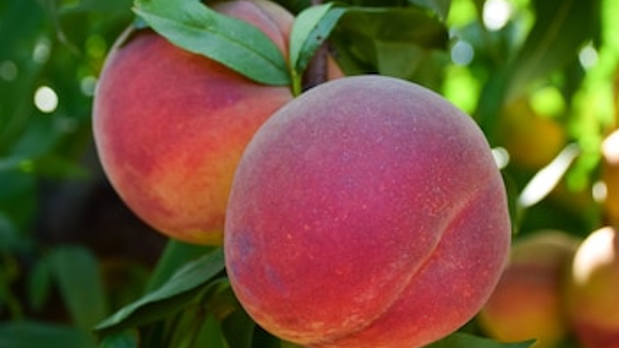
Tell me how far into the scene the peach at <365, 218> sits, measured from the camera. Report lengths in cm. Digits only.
53.9
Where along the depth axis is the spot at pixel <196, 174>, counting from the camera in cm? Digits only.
61.2
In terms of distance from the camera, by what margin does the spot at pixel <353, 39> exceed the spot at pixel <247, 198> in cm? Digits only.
11.9
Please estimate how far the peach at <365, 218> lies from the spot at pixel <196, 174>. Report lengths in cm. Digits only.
9.0
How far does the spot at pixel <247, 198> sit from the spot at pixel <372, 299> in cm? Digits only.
4.6
